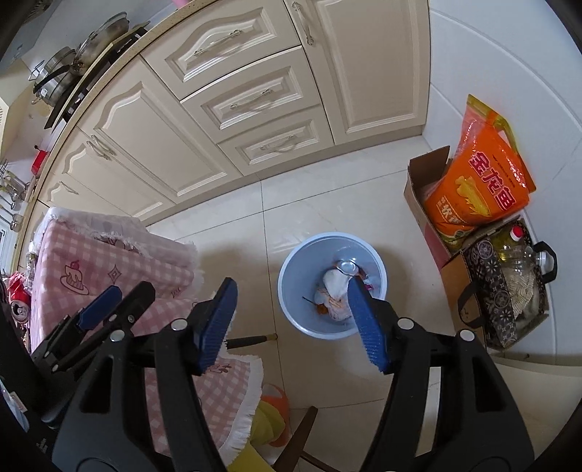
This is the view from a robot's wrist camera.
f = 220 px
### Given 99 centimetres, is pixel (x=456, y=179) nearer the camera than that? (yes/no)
Yes.

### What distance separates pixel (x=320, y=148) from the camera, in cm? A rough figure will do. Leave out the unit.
86

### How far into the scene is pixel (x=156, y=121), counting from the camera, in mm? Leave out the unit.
604

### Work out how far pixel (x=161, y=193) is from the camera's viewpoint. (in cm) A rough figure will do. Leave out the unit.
95

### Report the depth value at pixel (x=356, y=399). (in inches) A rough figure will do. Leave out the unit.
21

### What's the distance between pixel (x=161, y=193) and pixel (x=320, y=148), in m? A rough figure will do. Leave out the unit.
0.77

